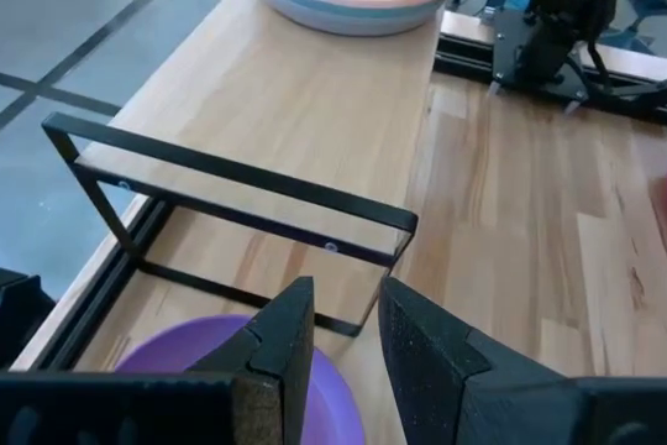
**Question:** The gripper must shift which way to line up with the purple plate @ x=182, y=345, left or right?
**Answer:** left

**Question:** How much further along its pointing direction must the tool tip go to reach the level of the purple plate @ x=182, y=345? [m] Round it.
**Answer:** 0.16

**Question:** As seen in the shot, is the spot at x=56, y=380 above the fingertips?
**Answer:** no

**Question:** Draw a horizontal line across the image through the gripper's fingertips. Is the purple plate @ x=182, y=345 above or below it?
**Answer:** below

